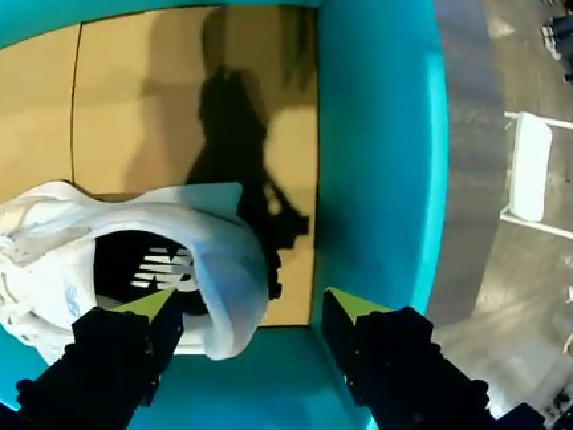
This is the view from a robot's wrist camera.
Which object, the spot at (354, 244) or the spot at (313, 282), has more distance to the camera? The spot at (313, 282) is the more distant one.
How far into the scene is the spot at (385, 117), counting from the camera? 120 mm.
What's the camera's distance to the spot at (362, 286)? I'd estimate 149 mm.
